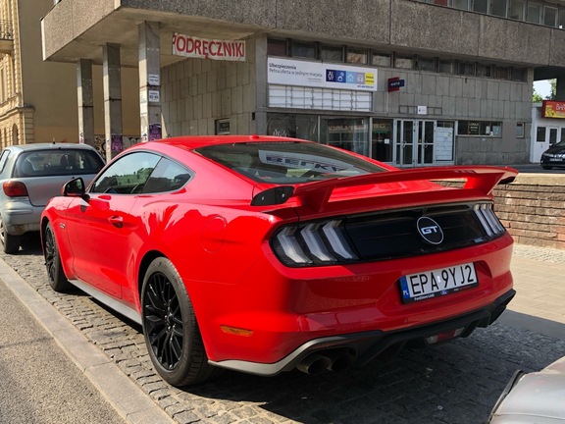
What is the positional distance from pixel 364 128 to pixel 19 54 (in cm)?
2151

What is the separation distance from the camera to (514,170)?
3.43 metres

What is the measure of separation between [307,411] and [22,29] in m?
34.4

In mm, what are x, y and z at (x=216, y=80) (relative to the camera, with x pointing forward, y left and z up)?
(22006, 2736, 5411)

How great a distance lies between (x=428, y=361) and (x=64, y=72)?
3297cm

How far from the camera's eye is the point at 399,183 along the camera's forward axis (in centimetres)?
320

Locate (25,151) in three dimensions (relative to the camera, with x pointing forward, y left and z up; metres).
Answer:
(8.11, 3.93, 0.92)

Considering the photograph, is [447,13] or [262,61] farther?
[447,13]

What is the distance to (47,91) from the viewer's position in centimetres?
3210

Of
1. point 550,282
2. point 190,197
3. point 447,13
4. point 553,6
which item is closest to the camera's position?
point 190,197

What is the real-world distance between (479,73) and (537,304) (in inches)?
988

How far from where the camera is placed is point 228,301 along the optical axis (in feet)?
9.12

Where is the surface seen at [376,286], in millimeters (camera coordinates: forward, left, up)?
(2648, -465, -368)

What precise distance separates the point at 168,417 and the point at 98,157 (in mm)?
6283

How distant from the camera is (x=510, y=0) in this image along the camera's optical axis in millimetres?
27575

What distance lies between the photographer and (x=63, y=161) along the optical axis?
818 cm

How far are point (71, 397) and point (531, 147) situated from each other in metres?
32.5

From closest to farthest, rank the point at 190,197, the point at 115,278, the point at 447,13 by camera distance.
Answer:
1. the point at 190,197
2. the point at 115,278
3. the point at 447,13

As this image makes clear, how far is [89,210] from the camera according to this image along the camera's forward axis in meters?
4.37

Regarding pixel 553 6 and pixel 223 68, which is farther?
pixel 553 6

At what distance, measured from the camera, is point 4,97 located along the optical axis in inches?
1494

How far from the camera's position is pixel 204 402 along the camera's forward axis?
3.12 m

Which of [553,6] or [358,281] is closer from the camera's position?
[358,281]
